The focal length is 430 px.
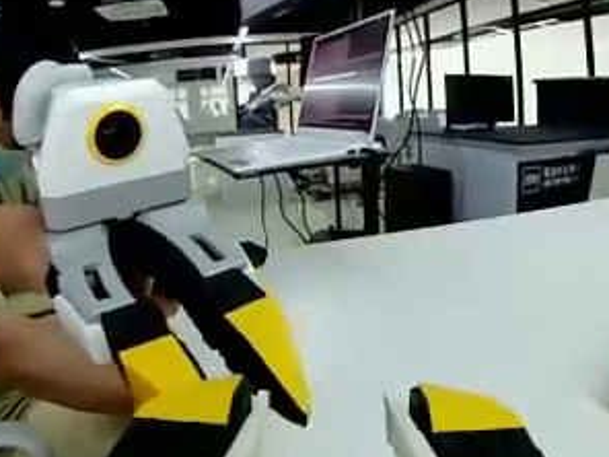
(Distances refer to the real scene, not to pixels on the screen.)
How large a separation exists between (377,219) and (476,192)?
5.355 ft

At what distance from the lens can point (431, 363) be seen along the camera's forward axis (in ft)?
1.089

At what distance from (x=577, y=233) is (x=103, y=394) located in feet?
2.316

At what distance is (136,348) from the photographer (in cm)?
13.5

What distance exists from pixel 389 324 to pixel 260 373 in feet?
0.921

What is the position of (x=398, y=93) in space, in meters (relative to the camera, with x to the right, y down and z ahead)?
(1.215, -1.742, 5.349)

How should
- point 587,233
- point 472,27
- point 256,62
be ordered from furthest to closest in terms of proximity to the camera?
point 256,62 → point 472,27 → point 587,233

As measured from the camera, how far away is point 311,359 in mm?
354

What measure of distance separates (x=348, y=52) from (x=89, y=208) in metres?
0.744

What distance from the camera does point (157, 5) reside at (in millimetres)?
4600

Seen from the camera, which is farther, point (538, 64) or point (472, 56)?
point (472, 56)

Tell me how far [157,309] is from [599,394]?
0.299 metres

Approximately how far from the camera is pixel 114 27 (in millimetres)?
5166

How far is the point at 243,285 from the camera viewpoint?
0.545 feet

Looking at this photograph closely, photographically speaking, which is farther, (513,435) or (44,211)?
(44,211)

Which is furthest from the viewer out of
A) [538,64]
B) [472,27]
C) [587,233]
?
[472,27]

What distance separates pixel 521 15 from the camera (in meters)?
3.575

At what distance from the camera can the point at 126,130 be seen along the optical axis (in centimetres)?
17.7

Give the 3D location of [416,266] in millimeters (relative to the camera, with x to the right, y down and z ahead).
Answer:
(143, 50, 543)

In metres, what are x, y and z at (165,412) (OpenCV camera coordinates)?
(-0.031, 0.041, 0.087)

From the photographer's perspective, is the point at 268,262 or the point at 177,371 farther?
the point at 268,262

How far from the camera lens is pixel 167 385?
0.124 meters

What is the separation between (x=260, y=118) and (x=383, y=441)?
16.475 feet
